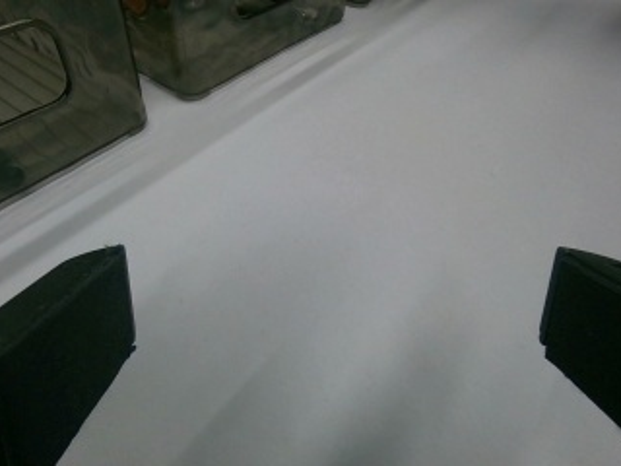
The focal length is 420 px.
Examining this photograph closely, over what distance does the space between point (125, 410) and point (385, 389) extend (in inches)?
3.13

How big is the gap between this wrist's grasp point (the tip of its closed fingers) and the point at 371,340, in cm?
4.6

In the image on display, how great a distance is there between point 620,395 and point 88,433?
0.420ft

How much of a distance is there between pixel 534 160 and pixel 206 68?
0.574ft

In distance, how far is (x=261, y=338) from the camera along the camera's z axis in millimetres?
141

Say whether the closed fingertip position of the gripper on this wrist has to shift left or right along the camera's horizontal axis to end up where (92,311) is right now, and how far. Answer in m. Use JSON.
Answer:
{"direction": "left", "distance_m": 0.043}

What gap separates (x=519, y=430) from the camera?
13.1 centimetres

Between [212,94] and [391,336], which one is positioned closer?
[391,336]

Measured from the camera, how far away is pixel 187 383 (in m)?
0.13

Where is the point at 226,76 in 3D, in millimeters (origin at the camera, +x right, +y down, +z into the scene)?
(-46, -86, 229)

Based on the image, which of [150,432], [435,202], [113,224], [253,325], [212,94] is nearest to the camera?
[150,432]

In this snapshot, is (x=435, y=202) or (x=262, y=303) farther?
(x=435, y=202)

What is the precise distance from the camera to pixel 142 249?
0.16 metres

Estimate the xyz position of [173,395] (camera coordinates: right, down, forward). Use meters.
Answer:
(-0.042, 0.049, 0.127)

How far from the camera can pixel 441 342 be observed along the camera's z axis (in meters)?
0.15

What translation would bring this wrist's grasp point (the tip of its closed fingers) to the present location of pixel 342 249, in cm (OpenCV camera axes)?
(0.6, -0.1, 5.5)

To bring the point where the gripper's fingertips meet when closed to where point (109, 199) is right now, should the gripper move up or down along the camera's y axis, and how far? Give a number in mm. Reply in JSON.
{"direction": "up", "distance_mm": 22}

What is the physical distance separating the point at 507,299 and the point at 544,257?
31 millimetres

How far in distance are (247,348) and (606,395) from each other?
3.83 inches

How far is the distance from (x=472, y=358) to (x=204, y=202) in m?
0.12

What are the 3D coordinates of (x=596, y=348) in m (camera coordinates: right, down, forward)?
(0.051, 0.021, 0.076)

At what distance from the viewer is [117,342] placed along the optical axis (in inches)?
3.02

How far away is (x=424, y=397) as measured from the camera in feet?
0.44

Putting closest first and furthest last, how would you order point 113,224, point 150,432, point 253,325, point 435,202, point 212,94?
point 150,432, point 253,325, point 113,224, point 435,202, point 212,94

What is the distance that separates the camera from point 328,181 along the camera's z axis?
19.3cm

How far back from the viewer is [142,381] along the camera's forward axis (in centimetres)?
12.8

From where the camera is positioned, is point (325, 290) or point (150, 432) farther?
point (325, 290)
